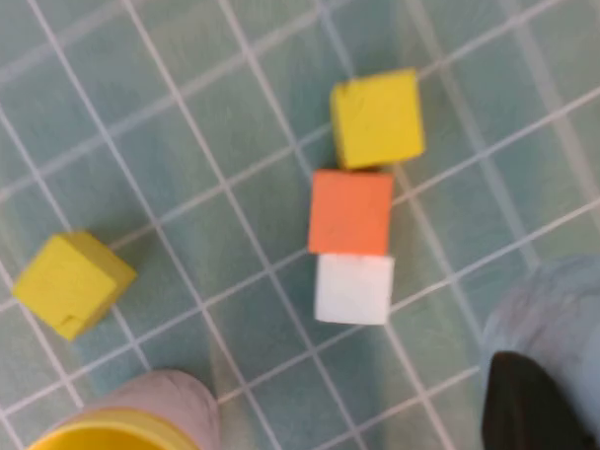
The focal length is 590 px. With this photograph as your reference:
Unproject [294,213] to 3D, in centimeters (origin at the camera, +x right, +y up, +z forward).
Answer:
(-0.3, 0.6, 29.7)

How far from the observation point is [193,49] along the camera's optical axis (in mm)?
290

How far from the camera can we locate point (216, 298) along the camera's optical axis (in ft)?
0.99

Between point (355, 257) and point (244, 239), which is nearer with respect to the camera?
point (355, 257)

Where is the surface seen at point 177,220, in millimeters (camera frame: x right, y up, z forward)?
(-61, 2, 297)

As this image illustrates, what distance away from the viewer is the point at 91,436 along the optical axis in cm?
26.8

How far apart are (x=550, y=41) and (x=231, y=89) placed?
15.6cm

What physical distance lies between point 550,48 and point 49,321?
26.7cm

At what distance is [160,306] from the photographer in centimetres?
30.1

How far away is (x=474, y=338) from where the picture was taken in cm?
30.5

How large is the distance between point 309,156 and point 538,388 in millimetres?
211

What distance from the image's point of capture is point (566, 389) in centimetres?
10.1

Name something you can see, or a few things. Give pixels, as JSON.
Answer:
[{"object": "light blue cup", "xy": [557, 318]}]

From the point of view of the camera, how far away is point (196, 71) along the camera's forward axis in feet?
0.96

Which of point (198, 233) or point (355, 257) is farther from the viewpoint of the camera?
point (198, 233)

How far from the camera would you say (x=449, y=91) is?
0.29 metres

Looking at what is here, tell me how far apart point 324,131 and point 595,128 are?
5.25 inches
